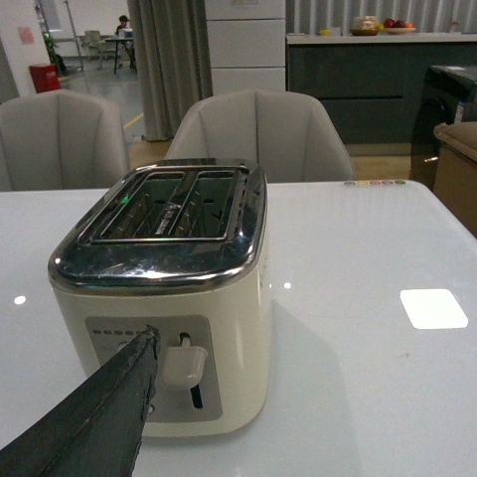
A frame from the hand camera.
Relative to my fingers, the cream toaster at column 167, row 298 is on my left.
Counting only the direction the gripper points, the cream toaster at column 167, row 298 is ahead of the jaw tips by 122 mm.
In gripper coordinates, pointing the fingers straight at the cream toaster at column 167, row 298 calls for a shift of 74 mm left and 85 mm down.
